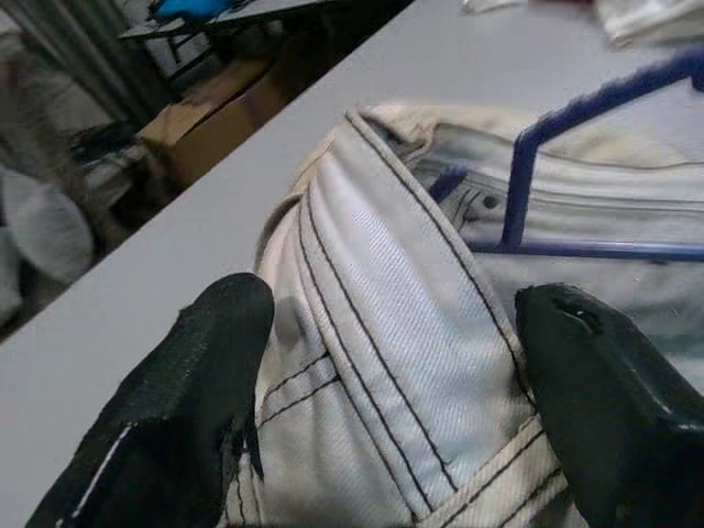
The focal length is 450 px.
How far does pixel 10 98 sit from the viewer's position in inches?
36.88

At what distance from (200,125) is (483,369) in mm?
1208

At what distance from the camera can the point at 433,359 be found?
0.09 meters

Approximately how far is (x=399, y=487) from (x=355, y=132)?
91 millimetres

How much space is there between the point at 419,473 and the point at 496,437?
0.054ft

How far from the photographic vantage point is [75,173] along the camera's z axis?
1030 mm

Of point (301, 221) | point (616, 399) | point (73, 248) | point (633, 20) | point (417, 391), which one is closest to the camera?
point (616, 399)

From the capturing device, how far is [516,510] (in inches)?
3.18

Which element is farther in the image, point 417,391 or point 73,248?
point 73,248

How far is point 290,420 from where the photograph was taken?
3.82 inches

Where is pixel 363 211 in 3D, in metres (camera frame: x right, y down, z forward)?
(0.002, -0.013, 0.111)

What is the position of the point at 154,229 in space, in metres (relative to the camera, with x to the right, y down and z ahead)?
(-0.226, -0.040, 0.500)

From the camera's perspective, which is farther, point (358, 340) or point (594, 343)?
point (358, 340)

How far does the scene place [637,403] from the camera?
62mm

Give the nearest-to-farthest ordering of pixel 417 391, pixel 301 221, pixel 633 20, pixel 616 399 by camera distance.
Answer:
pixel 616 399 < pixel 417 391 < pixel 301 221 < pixel 633 20

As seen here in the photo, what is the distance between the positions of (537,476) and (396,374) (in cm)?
3.1

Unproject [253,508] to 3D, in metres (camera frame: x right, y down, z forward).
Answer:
(-0.022, 0.052, 0.096)

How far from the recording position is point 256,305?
0.09 meters

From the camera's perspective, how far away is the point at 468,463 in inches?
3.31

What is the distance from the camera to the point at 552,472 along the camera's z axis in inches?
3.19

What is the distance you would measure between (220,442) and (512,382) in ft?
0.19

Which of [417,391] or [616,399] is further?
[417,391]
